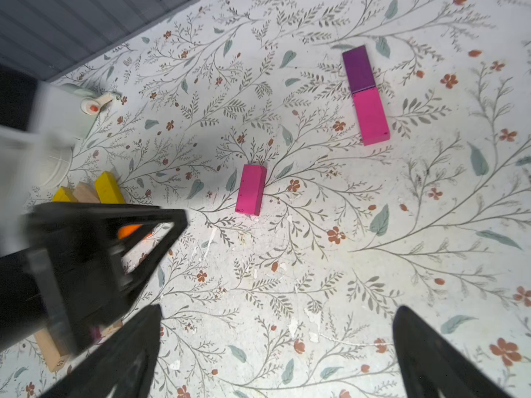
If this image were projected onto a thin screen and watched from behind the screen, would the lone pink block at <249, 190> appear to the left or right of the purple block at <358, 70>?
right
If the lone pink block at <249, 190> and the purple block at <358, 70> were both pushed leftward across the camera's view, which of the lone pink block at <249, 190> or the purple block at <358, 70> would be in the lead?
the lone pink block
